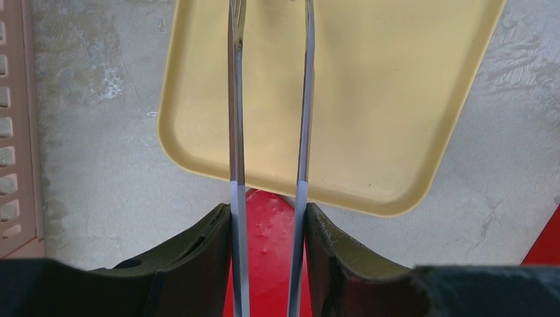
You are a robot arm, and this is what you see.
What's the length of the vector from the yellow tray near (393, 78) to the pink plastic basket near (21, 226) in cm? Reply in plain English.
Roughly 31.0 centimetres.
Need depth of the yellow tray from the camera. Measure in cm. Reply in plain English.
I'd say 22.0 centimetres.
